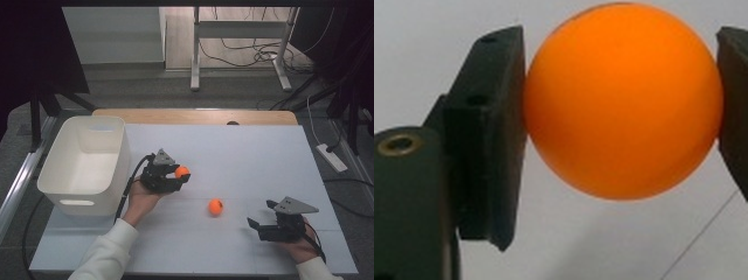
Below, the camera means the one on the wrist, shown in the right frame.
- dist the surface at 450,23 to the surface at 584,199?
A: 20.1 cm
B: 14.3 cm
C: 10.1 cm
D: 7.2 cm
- C
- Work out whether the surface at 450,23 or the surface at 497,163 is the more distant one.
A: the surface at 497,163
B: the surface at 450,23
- B
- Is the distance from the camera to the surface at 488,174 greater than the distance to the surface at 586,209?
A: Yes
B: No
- B
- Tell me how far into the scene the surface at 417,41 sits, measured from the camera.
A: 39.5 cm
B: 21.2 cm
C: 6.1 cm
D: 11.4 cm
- B
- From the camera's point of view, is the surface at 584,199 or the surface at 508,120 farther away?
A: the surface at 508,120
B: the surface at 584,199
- B
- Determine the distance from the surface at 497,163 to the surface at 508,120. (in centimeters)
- 0.9 cm
